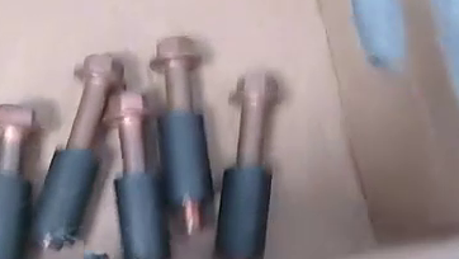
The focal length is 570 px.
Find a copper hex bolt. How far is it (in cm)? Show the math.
Pixel: (126, 114)
Edge pixels: (127, 92), (127, 173)
Size in the image = 173 - 92 = 81 px
Actual size ≈ 3.1 cm
Distance = focal length · actual size / size in the image = 570 · 3.1 / 81 = 21.8 cm
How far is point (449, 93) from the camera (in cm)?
17.4
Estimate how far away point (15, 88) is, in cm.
23.1
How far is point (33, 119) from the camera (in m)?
0.215
